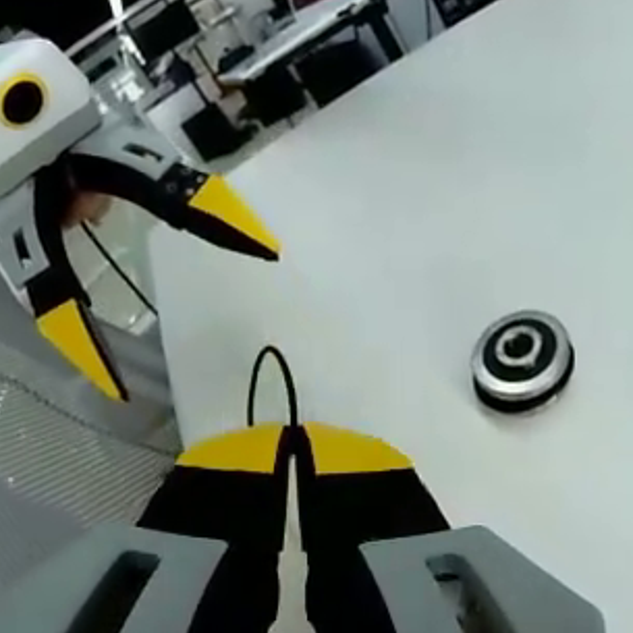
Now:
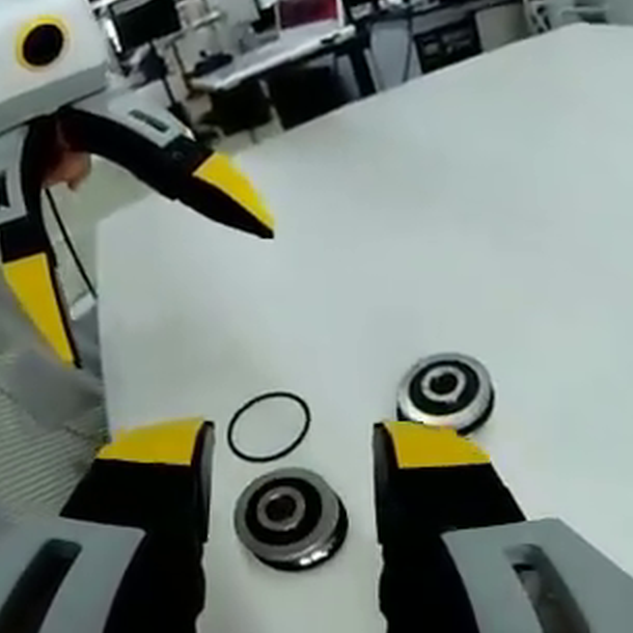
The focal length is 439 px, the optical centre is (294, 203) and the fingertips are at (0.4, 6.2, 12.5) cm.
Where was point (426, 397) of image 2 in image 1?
[502, 363]
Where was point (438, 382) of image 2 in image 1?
[513, 346]
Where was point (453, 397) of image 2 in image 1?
[530, 360]
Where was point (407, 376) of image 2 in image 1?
[480, 344]
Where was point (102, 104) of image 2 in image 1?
[99, 143]
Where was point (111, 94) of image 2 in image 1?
[107, 130]
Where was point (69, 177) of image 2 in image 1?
[89, 215]
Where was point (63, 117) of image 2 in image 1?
[67, 161]
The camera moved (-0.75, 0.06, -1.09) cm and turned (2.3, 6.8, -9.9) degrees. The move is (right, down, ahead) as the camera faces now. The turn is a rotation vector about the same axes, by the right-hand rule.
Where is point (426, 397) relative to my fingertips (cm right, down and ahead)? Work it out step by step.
Same point in image 1: (502, 363)
Lens distortion: too large to triangulate
Estimated depth ≈ 16.4 cm
Right of the camera ≈ 5.5 cm
Down from the camera ≈ 8.1 cm
Offset = (right, down, depth) − fingertips = (5.5, 8.1, 16.4) − (0.4, 6.2, 12.5) = (5.1, 1.9, 3.9) cm
Between the fingers? no
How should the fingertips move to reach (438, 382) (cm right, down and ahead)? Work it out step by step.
Same point in image 1: (513, 346)
Lens distortion: too large to triangulate
Estimated depth ≈ 16.9 cm
Right of the camera ≈ 6.1 cm
Down from the camera ≈ 7.7 cm
Offset = (right, down, depth) − fingertips = (6.1, 7.7, 16.9) − (0.4, 6.2, 12.5) = (5.7, 1.5, 4.4) cm
Between the fingers? no
